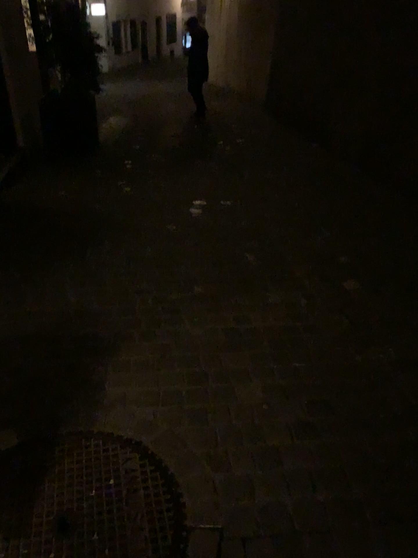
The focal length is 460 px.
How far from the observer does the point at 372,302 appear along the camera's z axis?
2.56 m

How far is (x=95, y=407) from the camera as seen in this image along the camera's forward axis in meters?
1.81

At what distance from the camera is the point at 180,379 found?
197cm

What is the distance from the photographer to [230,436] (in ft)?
5.58

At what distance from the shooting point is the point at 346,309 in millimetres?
2512

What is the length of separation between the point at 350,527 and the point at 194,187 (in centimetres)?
346

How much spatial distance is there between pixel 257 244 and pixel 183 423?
5.83 ft

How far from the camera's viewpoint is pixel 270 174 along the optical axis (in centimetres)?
474

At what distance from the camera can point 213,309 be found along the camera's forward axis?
2.47 meters

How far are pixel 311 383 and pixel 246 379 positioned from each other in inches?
11.0

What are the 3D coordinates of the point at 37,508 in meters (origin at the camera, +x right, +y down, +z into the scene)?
(-0.53, 0.72, 1.42)

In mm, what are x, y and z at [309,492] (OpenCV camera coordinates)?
(327, 711, 1498)

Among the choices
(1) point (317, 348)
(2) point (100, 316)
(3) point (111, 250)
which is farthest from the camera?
(3) point (111, 250)

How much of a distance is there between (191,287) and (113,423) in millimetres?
1085

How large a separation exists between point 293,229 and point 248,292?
3.62 feet

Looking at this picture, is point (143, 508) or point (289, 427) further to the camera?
point (289, 427)

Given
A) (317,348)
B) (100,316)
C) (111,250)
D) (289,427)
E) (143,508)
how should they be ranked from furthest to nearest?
(111,250), (100,316), (317,348), (289,427), (143,508)

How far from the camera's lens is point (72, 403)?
5.97ft

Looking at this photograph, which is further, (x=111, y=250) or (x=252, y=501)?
(x=111, y=250)

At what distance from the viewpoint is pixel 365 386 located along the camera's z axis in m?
1.97

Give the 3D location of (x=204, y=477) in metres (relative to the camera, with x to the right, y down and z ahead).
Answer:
(-0.01, 0.68, 1.54)

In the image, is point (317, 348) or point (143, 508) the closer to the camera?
point (143, 508)

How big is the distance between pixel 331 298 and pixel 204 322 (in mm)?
766
